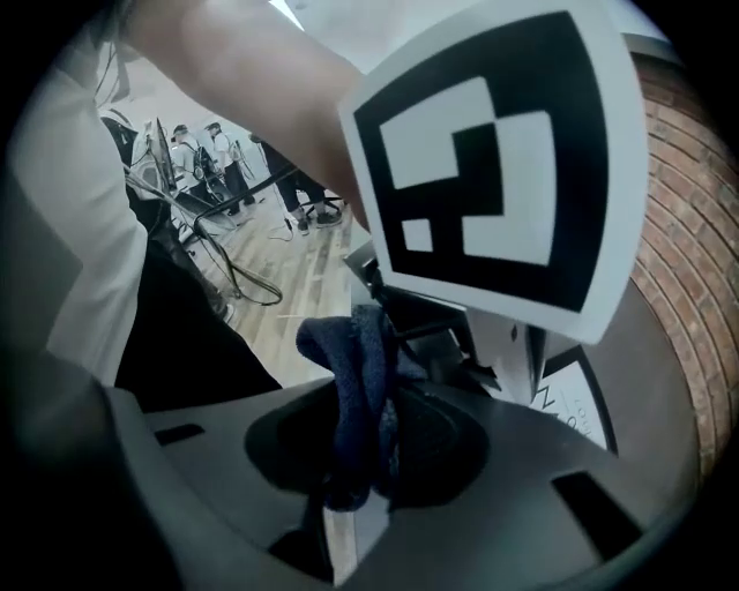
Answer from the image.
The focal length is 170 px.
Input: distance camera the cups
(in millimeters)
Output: Not in this picture.
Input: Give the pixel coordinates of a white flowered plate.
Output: Not in this picture.
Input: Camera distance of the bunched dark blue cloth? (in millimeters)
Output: Approx. 62 millimetres.
